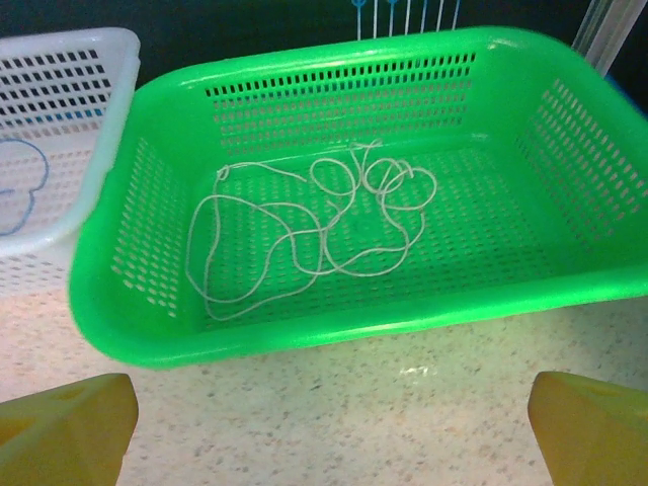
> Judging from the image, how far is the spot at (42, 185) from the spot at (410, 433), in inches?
approx. 16.3 inches
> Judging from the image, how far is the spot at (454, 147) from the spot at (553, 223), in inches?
approx. 4.7 inches
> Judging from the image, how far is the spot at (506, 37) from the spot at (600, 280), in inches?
approx. 9.5 inches
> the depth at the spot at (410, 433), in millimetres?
approx. 253 millimetres
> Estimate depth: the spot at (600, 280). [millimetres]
approx. 200 millimetres
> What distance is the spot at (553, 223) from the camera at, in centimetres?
approx. 32.9 centimetres
